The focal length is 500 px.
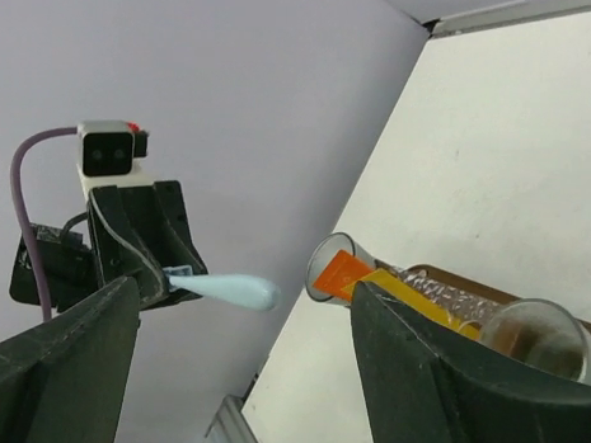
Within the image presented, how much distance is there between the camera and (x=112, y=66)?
0.715 meters

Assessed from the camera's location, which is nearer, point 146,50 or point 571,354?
point 571,354

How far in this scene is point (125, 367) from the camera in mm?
132

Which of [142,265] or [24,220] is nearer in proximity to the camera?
[142,265]

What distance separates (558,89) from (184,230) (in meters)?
0.458

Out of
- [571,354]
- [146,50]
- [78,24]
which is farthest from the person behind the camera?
[146,50]

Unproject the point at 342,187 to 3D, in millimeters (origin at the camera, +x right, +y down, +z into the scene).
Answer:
(83, -62, 915)

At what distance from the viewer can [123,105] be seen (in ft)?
2.405

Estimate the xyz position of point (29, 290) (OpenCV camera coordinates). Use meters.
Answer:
(-0.237, 0.061, 0.425)

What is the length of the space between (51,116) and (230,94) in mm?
273

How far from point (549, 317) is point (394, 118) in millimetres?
541

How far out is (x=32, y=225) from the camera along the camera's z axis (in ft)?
1.413

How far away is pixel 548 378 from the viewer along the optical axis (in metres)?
0.080

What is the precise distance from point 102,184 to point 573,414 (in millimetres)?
403

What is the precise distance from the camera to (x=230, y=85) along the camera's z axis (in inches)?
31.24

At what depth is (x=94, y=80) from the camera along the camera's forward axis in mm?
709

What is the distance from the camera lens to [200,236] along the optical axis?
0.826 metres

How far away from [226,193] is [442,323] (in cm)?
47.2

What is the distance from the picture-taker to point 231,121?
80.6 centimetres

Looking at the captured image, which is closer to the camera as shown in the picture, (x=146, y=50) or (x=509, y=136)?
(x=509, y=136)

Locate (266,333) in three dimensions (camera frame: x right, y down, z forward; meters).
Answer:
(-0.054, 0.203, 0.906)

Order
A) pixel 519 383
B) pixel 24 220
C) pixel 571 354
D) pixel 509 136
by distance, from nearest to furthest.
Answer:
pixel 519 383 < pixel 571 354 < pixel 24 220 < pixel 509 136

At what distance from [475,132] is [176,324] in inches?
21.70
